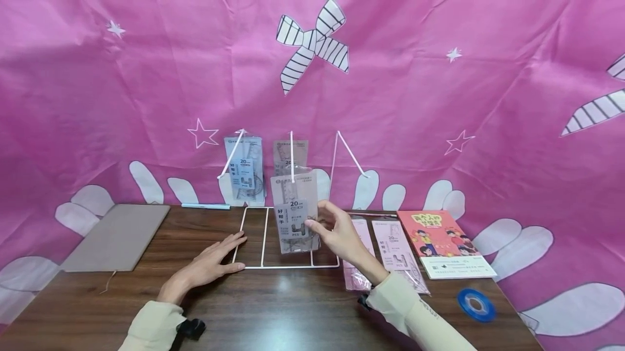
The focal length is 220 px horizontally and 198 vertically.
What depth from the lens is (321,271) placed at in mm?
529

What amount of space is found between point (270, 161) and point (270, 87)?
0.21m

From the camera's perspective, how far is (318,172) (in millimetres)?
615

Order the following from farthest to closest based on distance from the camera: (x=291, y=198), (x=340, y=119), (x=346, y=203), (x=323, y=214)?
(x=346, y=203), (x=340, y=119), (x=323, y=214), (x=291, y=198)

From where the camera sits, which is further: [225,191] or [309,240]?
[225,191]

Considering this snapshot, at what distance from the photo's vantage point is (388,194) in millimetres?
681

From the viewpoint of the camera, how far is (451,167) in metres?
0.62

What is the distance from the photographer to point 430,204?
0.72 m

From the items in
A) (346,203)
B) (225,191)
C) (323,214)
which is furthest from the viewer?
(346,203)

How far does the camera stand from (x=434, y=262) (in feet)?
1.85

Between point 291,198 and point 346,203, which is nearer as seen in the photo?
point 291,198

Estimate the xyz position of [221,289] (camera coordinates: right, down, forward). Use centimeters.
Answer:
(-18.4, 26.9, 48.1)

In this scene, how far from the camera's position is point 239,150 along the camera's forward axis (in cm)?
53.0

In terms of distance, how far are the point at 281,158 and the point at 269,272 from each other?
0.30 m

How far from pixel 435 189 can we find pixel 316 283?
0.46 m

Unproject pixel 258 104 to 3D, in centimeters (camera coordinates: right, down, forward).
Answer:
(-10.2, -16.4, 46.6)

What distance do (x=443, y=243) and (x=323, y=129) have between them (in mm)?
475

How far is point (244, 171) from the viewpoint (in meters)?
0.56

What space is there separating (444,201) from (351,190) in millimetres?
301

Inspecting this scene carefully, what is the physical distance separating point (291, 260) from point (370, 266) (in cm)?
22.5

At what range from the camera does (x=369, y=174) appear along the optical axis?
2.051 ft

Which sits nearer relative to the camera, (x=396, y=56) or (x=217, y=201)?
(x=396, y=56)

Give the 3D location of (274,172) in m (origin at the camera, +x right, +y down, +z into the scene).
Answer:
(-0.084, -0.009, 0.578)
